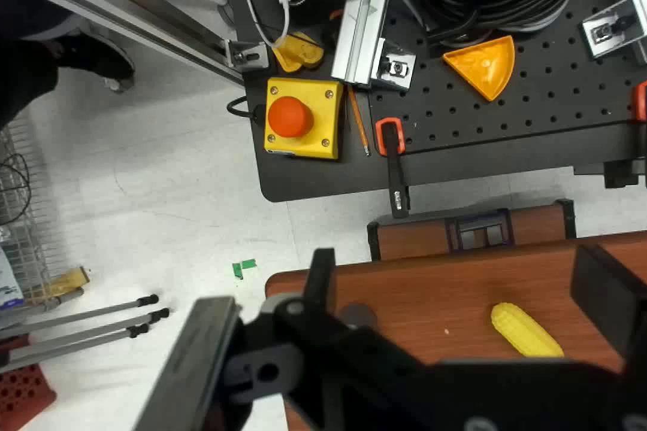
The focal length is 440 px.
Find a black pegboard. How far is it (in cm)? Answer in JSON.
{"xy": [532, 120], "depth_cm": 46.7}
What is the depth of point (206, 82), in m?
1.233
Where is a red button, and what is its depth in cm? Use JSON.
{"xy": [290, 117], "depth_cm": 43.0}
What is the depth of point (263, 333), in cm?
11.4
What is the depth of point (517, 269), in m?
0.441
